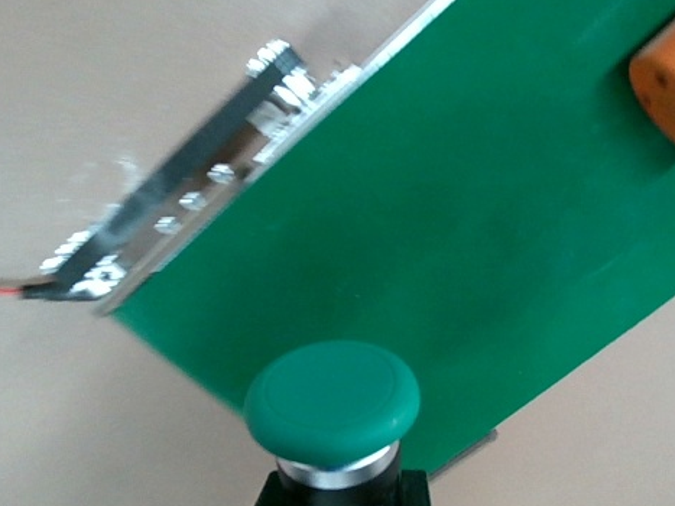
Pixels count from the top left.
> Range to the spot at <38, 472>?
328 mm
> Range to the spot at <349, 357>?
137 mm
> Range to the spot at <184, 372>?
233 mm
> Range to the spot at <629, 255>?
209 mm
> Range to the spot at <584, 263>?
211 mm
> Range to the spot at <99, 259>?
214 mm
